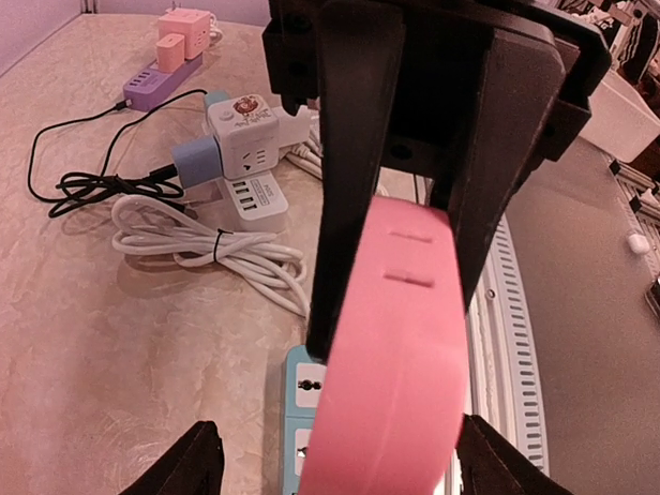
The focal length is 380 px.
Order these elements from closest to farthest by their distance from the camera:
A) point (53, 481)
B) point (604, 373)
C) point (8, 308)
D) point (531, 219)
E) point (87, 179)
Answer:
point (53, 481) < point (8, 308) < point (87, 179) < point (604, 373) < point (531, 219)

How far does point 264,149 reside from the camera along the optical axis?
34.7 centimetres

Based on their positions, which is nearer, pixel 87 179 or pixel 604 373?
pixel 87 179

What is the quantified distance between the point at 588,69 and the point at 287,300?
285mm

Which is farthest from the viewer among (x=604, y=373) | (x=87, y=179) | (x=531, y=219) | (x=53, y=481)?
(x=531, y=219)

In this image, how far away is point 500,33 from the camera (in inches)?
2.73

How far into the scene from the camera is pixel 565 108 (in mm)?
89

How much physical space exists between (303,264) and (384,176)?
0.565 ft

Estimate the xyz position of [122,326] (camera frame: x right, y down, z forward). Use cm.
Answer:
(-17.3, 6.5, 27.9)

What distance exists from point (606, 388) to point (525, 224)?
0.793ft

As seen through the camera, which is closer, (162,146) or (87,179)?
(87,179)

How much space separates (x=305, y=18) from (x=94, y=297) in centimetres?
30.1

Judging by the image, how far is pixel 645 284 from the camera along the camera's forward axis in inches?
18.50

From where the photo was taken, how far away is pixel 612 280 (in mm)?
452

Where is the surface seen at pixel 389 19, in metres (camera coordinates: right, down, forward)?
(0.013, -0.051, 0.074)

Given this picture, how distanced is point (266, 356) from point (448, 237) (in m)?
0.259

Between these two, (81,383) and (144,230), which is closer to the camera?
(81,383)

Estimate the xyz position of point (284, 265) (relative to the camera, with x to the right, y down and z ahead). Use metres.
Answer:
(-0.042, 0.016, 0.347)

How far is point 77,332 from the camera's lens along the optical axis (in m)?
0.265

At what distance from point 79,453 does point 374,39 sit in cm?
31.3

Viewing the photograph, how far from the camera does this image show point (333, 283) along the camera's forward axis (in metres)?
0.074

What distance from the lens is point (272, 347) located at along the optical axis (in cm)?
30.2

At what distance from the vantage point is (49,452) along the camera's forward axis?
0.203 m
